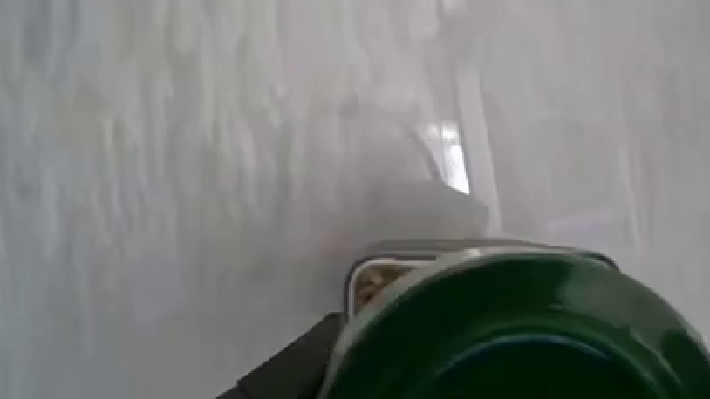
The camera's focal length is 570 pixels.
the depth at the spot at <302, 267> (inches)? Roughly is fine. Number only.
7
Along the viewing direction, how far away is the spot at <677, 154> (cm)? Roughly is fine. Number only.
16
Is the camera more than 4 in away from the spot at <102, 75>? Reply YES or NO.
YES
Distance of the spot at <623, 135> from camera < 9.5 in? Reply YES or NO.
YES
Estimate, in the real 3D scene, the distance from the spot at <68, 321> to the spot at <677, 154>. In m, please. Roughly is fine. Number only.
0.19
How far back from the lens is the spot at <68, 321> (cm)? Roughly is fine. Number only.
17
